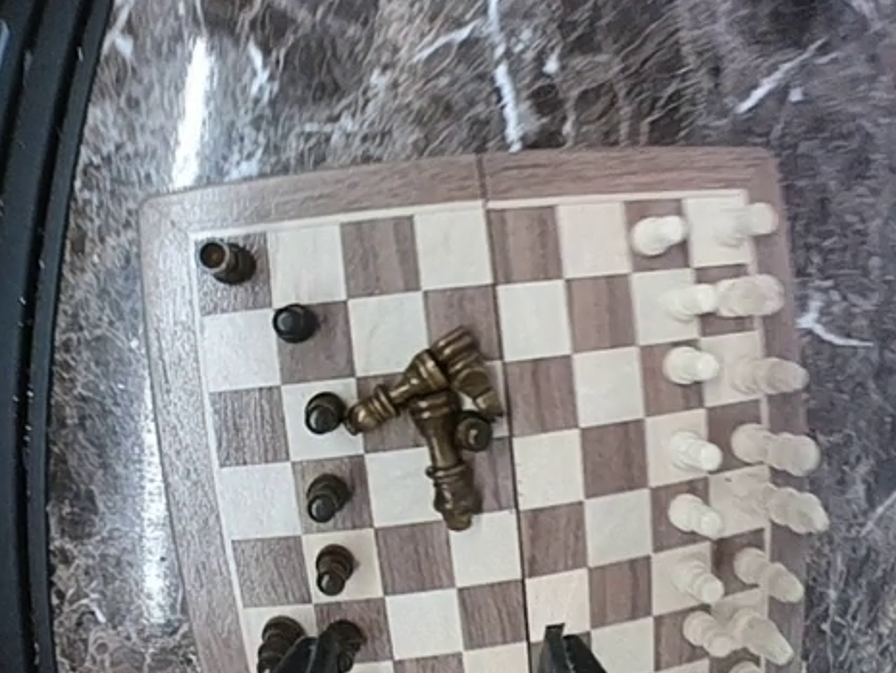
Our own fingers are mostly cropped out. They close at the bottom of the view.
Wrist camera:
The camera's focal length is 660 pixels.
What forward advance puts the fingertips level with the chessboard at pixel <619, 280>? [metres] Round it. Roughly 0.19 m.
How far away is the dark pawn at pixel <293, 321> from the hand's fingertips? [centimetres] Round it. About 17 cm.
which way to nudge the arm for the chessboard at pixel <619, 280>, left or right Right, no doubt.
